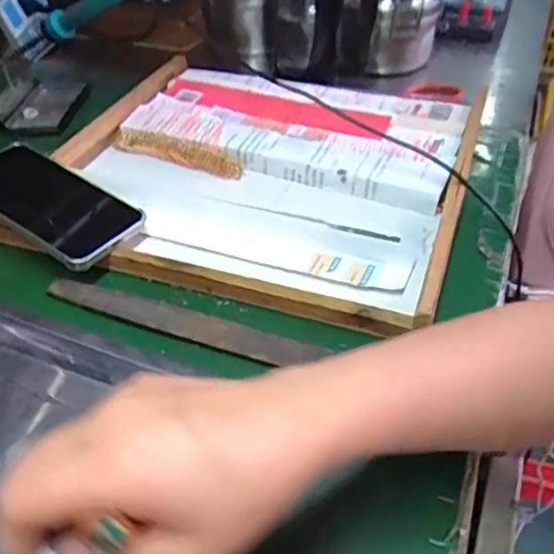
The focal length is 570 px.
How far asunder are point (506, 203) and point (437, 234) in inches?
4.21

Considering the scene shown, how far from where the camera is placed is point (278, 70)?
0.736m

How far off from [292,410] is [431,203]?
0.314 m

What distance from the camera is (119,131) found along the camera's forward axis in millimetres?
594

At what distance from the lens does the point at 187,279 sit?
428 millimetres

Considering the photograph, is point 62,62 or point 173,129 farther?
point 62,62

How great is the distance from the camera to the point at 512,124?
0.642m

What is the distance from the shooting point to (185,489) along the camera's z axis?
0.191 metres

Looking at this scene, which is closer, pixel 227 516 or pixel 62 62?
pixel 227 516

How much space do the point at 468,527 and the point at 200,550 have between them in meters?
0.163

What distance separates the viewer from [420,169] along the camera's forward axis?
0.504 meters

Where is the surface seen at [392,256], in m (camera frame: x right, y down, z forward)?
(0.088, -0.015, 0.434)

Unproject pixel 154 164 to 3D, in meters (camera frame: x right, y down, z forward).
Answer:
(-0.122, -0.112, 0.561)

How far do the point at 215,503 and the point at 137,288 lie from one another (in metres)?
0.270

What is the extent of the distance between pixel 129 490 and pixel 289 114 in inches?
19.30

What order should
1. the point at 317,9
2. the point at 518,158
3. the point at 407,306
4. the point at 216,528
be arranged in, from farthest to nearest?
the point at 317,9
the point at 518,158
the point at 407,306
the point at 216,528

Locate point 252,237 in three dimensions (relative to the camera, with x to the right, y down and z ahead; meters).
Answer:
(-0.021, -0.033, 0.472)

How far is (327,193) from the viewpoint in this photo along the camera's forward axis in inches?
20.65

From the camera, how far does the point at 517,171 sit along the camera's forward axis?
1.840 ft

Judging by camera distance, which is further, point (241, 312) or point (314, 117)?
point (314, 117)

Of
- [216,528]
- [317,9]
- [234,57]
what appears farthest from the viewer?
[234,57]

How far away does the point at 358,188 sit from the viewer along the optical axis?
51.2 centimetres

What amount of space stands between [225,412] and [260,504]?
3.5 cm
